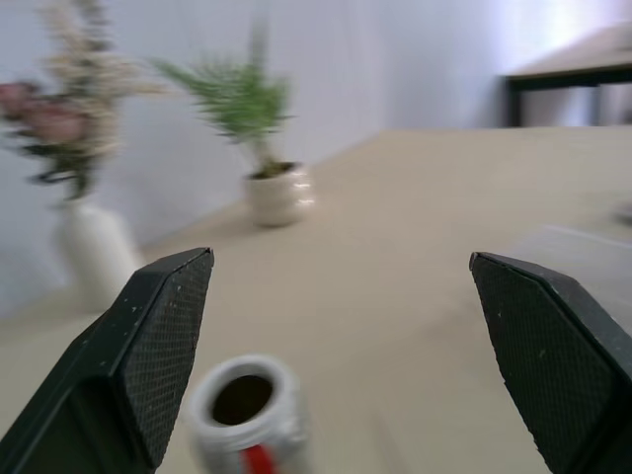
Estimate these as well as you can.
measured depth of pixel (570, 326): 6.6 centimeters
farther one between pixel (594, 457) and pixel (171, 261): pixel (171, 261)
pixel (545, 447) depth value: 7.1 centimeters
range pixel (142, 307) to pixel (139, 399): 1.5 centimeters
pixel (181, 271) observed depth: 8.1 centimeters
camera depth of pixel (139, 399): 6.3 centimeters
